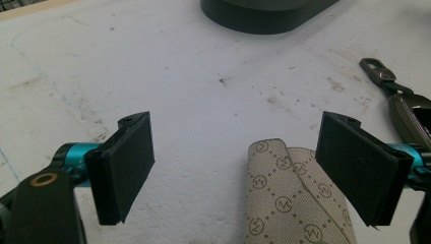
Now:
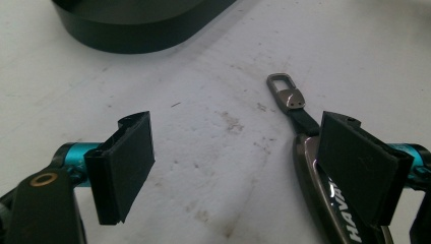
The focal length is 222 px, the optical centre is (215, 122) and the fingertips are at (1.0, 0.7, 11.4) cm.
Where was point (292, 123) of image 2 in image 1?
[384, 91]
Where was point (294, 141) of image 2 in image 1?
[389, 101]
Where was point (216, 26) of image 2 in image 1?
[313, 24]
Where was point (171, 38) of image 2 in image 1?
[282, 26]
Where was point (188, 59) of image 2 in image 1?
[296, 42]
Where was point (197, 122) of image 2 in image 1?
[309, 80]
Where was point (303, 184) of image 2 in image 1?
[399, 127]
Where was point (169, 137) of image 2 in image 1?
[290, 86]
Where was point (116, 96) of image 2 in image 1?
[248, 57]
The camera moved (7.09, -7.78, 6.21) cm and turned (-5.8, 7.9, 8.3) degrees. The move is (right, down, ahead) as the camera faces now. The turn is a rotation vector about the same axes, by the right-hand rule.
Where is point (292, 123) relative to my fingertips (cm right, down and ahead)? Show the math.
Same point in image 1: (384, 91)
Lens distortion: small
Corrected for the turn = (384, 91) rotated by (5.8, -7.9, -8.3) degrees = (336, 51)
Disparity in y = 51 − 123 = -72 px
Pixels from centre = 51 − 122 = -71 px
Depth = (focal length × move down − pixels from centre × move ahead) / disparity = (222 × (-7.78) − (-71) × 6.21) / (-72) = (-1727.16 − (-440.91)) / (-72) = -1286.25 / (-72) = 17.9 cm
Right of the camera = (x − centre x) × depth / focal length = (292 − 215) × 17.9 / 222 = 6.2 cm
Down from the camera = (y − centre y) × depth / focal length = (123 − 122) × 17.9 / 222 = 0.1 cm
From the fingertips = (right, down, depth) − fingertips = (6.2, 0.1, 17.9) − (1.0, 0.7, 11.4) = (5.2, -0.6, 6.5) cm
Between the fingers? no
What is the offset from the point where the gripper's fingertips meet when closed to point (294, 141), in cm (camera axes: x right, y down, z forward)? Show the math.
Same point in image 1: (389, 101)
Lens distortion: small
Corrected for the turn = (389, 101) rotated by (5.8, -7.9, -8.3) degrees = (341, 60)
Disparity in y = 60 − 141 = -81 px
Pixels from centre = 60 − 122 = -62 px
Depth = (focal length × move down − pixels from centre × move ahead) / disparity = (222 × (-7.78) − (-62) × 6.21) / (-81) = (-1727.16 − (-385.02)) / (-81) = -1342.14 / (-81) = 16.6 cm
Right of the camera = (x − centre x) × depth / focal length = (294 − 215) × 16.6 / 222 = 5.9 cm
Down from the camera = (y − centre y) × depth / focal length = (141 − 122) × 16.6 / 222 = 1.4 cm
From the fingertips = (right, down, depth) − fingertips = (5.9, 1.4, 16.6) − (1.0, 0.7, 11.4) = (4.9, 0.7, 5.2) cm
Between the fingers? no
